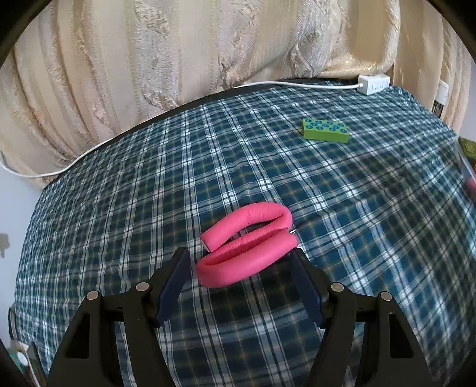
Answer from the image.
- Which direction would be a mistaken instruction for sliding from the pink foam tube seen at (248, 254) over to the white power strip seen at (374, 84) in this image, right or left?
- left
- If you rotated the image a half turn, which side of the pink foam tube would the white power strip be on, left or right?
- left
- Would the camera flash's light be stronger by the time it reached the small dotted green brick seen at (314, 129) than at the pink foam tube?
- no
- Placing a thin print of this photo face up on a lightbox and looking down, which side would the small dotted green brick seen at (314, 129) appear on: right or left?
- right
